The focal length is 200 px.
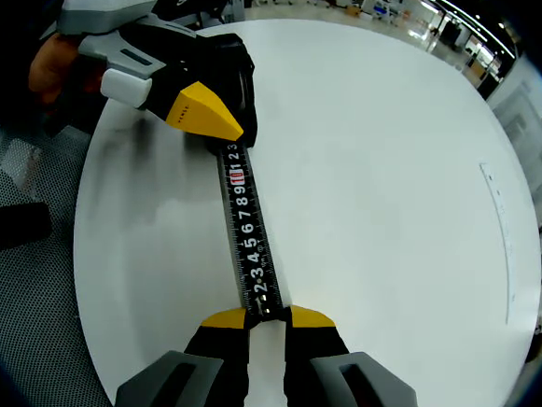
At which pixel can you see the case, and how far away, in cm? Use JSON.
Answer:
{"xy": [219, 74], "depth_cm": 11.1}

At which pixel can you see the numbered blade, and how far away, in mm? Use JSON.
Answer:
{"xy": [248, 243], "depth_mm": 118}

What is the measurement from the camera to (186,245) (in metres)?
0.138

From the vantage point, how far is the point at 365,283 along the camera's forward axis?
0.131 m

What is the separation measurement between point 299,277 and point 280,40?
34.7 centimetres

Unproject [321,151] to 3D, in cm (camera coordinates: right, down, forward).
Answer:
(4.5, -4.6, 16.8)

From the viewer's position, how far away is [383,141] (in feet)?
0.583

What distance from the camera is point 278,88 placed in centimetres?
19.6

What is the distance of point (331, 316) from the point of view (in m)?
0.123

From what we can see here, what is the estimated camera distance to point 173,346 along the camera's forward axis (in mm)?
109

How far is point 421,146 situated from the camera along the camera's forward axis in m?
0.182

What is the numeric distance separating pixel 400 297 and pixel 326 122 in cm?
17.6

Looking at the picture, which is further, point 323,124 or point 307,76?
point 307,76

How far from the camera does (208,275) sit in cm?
13.1

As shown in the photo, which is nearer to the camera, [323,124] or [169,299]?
[169,299]

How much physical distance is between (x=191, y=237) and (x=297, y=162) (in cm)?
10.4

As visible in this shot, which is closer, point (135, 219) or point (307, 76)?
point (135, 219)

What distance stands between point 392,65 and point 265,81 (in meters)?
0.267

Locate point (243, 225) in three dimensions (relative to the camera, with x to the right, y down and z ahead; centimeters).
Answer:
(-1.7, 1.4, 12.2)
